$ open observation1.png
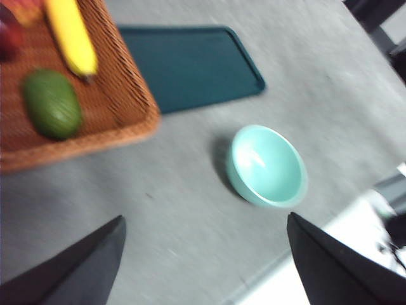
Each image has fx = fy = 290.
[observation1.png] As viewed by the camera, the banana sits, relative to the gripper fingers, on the left.
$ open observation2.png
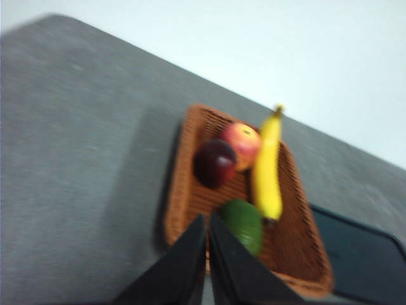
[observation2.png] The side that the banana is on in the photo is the right.
